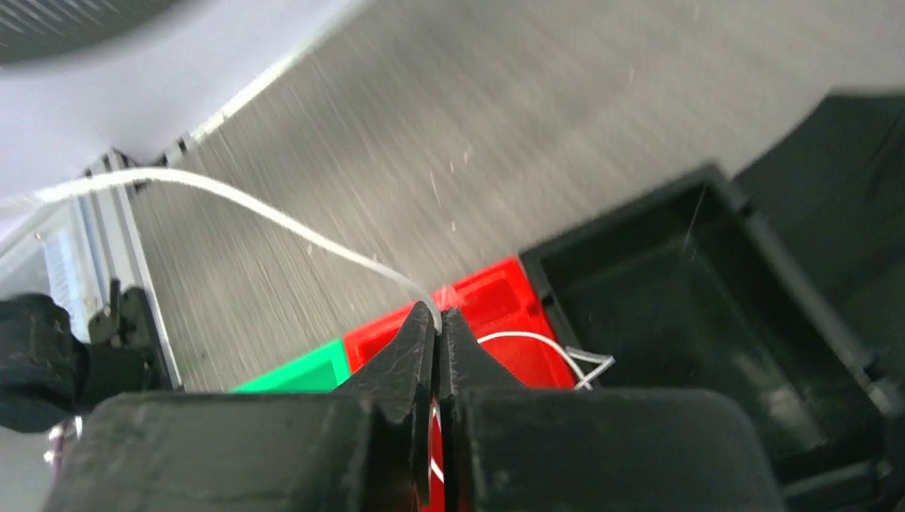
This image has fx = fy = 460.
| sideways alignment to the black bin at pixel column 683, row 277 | right: 16.1 cm |
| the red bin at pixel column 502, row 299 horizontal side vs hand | right |
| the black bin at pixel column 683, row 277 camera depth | 30.6 cm |
